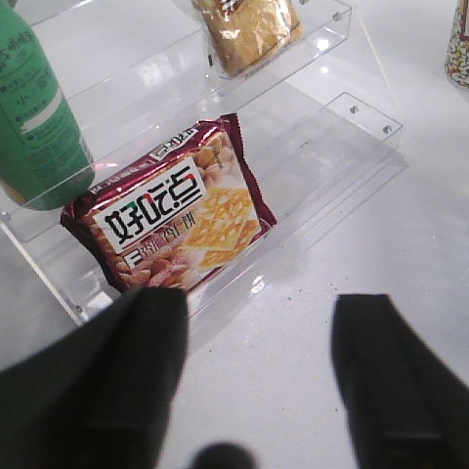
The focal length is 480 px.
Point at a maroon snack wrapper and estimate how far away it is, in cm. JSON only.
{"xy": [174, 217], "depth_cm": 35.1}
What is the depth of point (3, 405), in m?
0.068
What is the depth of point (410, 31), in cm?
63.7
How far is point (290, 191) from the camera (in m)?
0.482
